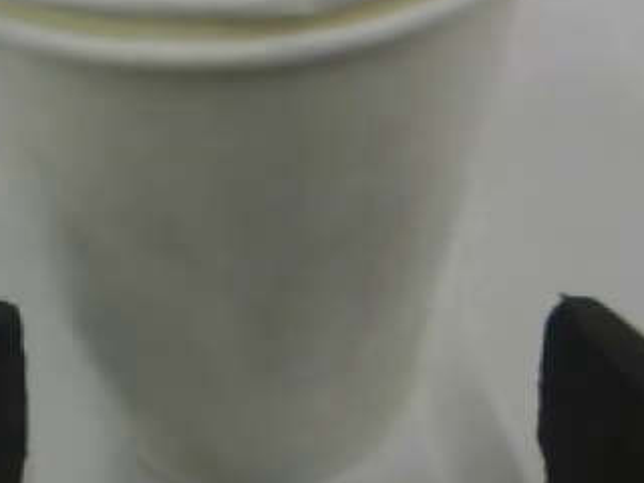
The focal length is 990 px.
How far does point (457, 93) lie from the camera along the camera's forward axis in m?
0.211

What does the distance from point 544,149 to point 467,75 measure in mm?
27

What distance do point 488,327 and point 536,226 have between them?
2.7 cm

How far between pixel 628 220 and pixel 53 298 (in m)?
0.105

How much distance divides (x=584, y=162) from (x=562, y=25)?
5.0 cm

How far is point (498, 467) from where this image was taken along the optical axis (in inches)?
5.97

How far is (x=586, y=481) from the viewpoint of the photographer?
108 mm

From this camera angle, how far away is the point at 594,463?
4.17 inches

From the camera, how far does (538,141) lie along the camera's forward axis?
0.204 metres

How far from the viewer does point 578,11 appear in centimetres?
23.9

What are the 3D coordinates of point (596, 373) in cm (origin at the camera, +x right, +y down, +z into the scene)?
(2.8, 1.3, 10.5)

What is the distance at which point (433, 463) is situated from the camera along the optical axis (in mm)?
152

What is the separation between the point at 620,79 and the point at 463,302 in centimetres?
7.6

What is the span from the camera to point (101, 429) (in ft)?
0.512

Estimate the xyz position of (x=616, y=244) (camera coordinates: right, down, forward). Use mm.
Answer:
(53, 0, 184)

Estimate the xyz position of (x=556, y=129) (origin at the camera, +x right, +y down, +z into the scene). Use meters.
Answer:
(0.048, -0.023, 0.207)

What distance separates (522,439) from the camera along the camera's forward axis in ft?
0.508

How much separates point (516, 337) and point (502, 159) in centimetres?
4.5
